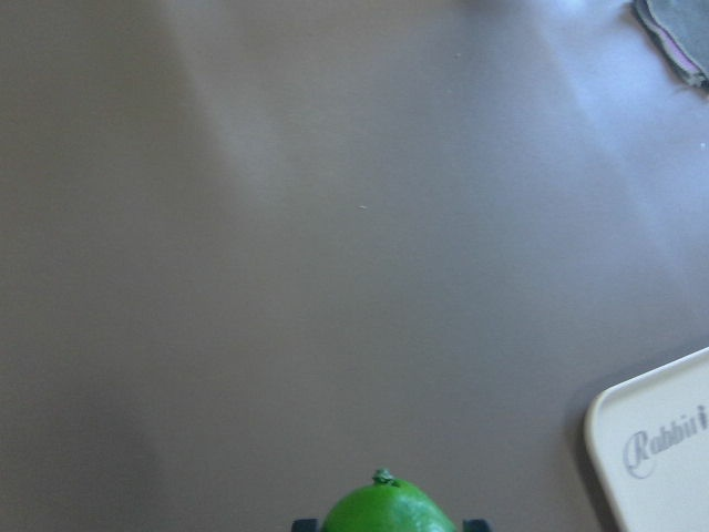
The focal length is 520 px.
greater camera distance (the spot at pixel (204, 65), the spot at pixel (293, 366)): spot at pixel (204, 65)
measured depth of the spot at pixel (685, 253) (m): 0.44
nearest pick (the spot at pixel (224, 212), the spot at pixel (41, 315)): spot at pixel (41, 315)
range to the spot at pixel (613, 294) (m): 0.40
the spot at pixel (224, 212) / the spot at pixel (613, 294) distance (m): 0.30
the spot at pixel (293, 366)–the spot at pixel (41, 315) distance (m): 0.14
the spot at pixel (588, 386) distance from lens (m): 0.36
